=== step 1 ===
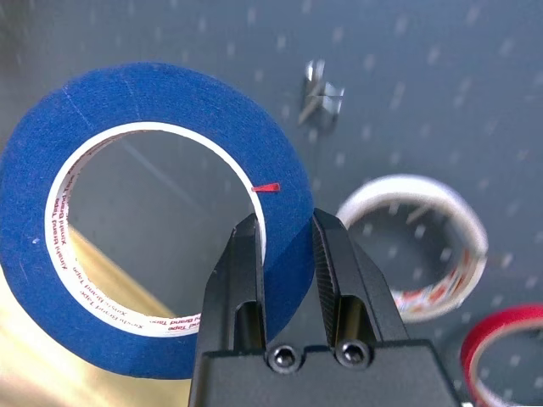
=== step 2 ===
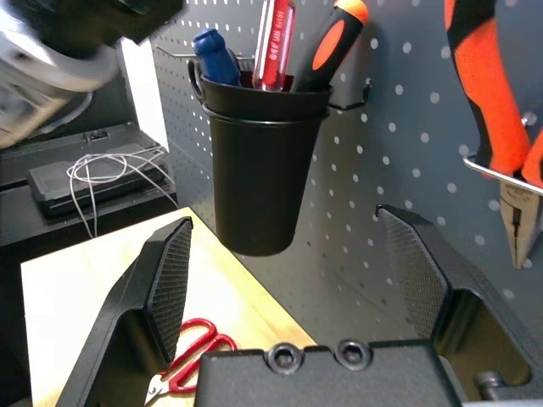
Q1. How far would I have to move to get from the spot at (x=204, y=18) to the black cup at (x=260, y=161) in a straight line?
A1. Approximately 24.7 centimeters.

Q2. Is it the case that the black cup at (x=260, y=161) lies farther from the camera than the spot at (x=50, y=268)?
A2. No.

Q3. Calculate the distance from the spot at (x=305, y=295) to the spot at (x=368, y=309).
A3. Approximately 9.3 centimeters.

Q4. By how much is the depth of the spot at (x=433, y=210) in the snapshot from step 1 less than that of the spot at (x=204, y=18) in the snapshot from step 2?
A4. 11.1 centimeters.

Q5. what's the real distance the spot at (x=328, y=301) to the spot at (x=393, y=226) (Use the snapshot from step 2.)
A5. Approximately 23.6 centimeters.

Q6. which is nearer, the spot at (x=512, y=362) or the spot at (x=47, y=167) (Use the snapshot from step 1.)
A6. The spot at (x=47, y=167).

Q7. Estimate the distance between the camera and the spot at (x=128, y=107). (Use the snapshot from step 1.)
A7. Approximately 10.4 centimeters.

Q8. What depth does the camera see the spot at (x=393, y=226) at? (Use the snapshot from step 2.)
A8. Approximately 11.6 centimeters.

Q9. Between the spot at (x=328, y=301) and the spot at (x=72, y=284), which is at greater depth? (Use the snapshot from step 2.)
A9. The spot at (x=72, y=284).

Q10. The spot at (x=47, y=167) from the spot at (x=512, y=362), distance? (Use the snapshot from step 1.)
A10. Approximately 35.0 centimeters.

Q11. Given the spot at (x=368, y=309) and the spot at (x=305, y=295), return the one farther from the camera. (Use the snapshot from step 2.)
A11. The spot at (x=305, y=295).

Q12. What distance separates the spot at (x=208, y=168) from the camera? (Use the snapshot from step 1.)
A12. Approximately 28.0 centimeters.

